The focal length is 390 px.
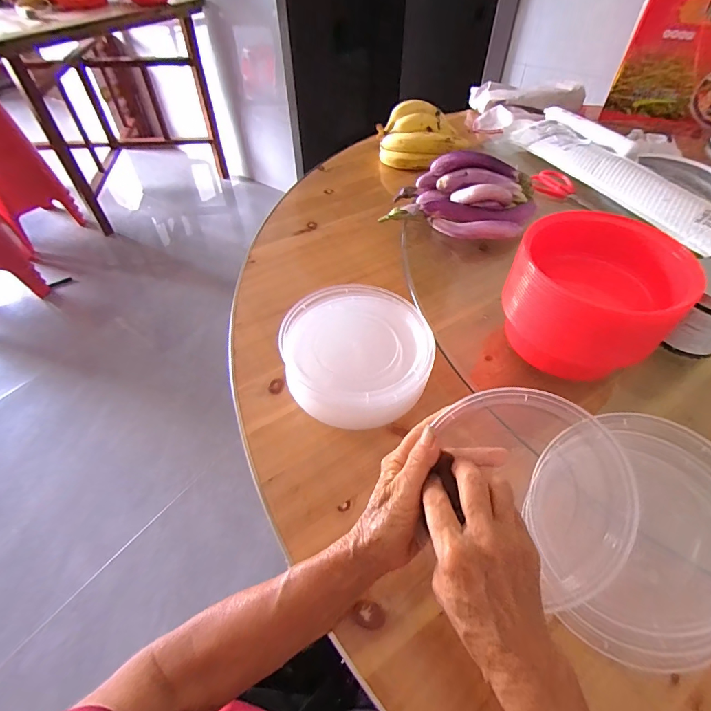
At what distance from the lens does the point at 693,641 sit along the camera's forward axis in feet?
1.013

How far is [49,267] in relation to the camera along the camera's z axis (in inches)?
72.62

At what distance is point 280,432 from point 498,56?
1.462 metres

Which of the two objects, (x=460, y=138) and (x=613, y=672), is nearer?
(x=613, y=672)

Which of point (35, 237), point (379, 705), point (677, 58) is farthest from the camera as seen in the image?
point (35, 237)

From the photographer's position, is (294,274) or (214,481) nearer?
(294,274)

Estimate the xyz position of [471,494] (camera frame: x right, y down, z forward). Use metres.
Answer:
(0.082, 0.099, 0.280)

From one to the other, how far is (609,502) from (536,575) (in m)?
0.099

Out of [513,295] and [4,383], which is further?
[4,383]

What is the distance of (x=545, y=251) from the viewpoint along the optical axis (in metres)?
0.460

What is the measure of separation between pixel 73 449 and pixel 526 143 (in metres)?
1.546

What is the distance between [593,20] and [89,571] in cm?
234.9

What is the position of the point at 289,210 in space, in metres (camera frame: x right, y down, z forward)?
(-0.129, -0.282, 0.764)

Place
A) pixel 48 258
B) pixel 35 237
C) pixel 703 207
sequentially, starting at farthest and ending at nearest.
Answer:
pixel 35 237 > pixel 48 258 > pixel 703 207

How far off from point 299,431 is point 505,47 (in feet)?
4.778

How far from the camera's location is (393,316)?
19.35 inches

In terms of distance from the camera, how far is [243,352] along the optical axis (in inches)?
21.19

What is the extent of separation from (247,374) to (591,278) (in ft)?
1.422

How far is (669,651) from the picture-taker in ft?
1.017

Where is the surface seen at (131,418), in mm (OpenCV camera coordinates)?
(-776, 218, 1364)

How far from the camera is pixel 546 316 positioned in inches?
17.24

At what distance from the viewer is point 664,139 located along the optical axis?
852 mm

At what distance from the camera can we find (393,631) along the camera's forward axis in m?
0.335
